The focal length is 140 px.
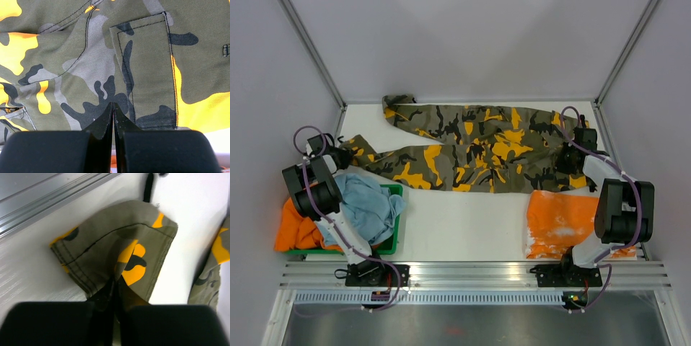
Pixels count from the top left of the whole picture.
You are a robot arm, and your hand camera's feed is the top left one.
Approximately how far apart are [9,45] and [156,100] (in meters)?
0.19

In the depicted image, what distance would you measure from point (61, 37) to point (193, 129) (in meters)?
0.19

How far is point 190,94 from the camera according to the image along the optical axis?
0.520 ft

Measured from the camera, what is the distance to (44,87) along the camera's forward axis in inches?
8.46

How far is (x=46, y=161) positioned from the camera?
0.099ft

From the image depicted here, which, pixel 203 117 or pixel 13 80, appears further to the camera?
pixel 13 80

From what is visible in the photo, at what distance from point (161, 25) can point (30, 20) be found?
0.564ft

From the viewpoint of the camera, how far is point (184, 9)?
0.14 m

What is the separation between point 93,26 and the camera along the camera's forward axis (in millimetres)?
157

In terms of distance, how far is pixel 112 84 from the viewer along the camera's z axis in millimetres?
184

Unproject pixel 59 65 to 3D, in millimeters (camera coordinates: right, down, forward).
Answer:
(-75, -29, 192)

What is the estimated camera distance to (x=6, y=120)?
0.25 m

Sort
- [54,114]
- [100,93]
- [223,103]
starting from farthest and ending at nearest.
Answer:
[54,114], [100,93], [223,103]

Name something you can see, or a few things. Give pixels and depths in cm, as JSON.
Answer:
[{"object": "back pocket", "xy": [147, 68], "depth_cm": 16.4}]

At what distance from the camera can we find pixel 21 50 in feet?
0.55

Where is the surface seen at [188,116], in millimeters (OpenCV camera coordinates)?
(85, 34, 161)

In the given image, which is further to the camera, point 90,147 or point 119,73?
point 119,73

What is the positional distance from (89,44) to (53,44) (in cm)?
4.2
